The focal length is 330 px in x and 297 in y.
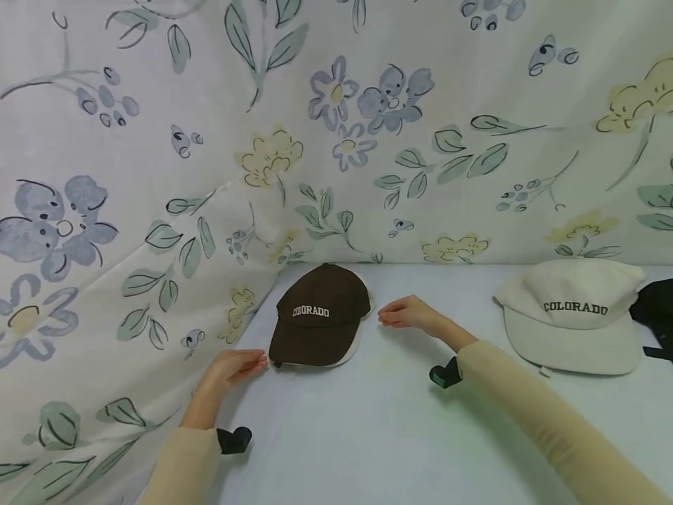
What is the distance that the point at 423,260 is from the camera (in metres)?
0.74

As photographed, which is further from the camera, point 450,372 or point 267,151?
point 267,151

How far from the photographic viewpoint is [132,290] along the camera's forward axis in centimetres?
41.5

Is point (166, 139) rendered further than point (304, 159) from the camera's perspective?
No

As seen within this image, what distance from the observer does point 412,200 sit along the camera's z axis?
61.6 cm

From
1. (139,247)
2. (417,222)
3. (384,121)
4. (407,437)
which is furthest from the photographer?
(417,222)

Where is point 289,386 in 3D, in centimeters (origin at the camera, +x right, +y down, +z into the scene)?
(-8.0, 25.4, 56.0)

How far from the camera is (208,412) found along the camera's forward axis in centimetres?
43.4

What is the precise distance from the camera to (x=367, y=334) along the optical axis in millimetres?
617

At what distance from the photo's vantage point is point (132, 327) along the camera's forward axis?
425 millimetres

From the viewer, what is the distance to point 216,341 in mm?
608

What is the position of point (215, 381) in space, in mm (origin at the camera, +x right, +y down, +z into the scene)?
(-170, 201, 461)

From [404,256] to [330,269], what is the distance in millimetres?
196

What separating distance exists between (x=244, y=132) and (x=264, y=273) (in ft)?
1.13

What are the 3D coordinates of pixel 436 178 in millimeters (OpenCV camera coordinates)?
(175, -145, 571)

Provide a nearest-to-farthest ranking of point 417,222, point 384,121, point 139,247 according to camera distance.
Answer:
point 139,247, point 384,121, point 417,222

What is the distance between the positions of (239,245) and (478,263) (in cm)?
50.8

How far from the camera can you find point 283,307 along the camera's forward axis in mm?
668

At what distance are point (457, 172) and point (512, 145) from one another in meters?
0.09

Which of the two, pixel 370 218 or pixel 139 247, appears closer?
pixel 139 247

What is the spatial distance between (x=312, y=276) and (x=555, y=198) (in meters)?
0.46

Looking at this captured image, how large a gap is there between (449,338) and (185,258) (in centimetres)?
40.4

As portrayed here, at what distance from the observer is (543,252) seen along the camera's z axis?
2.128 feet
